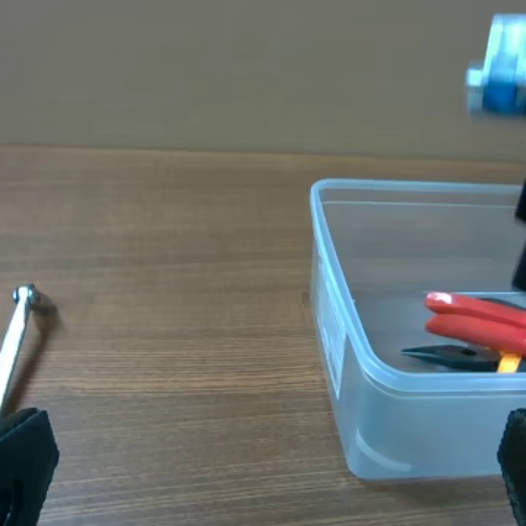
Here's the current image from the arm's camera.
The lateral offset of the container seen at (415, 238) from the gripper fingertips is 102 mm right.
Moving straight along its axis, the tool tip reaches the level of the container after 263 mm.
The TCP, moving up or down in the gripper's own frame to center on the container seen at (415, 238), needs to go 70 mm down.
